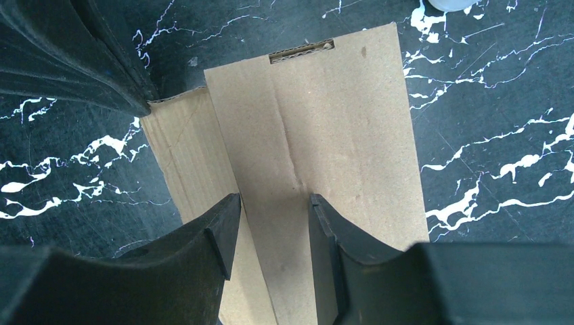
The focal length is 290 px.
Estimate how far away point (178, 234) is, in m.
0.09
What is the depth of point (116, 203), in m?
0.19
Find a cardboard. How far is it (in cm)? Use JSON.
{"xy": [313, 115], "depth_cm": 13.9}
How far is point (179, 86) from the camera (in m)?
0.18
